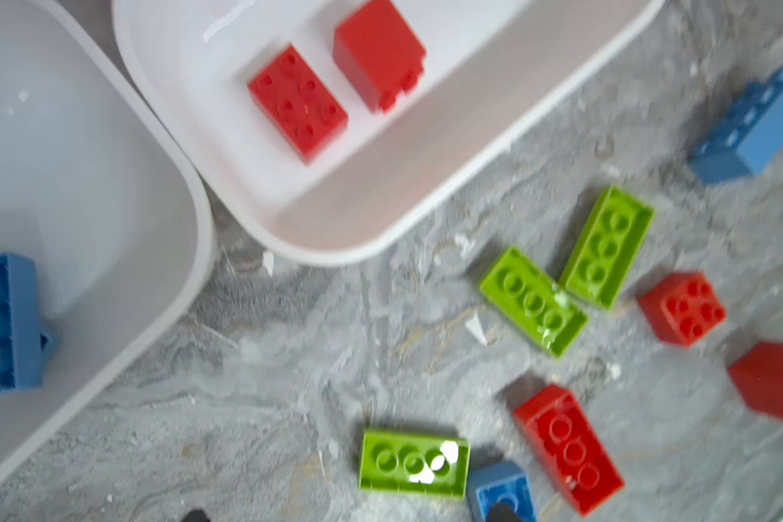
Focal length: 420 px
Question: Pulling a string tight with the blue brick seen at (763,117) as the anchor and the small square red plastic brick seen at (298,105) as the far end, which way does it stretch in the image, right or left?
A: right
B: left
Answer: B: left

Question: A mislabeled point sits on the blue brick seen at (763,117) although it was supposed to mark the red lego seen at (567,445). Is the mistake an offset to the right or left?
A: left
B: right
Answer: B: right

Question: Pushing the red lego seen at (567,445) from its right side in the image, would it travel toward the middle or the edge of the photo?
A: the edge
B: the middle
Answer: B: the middle

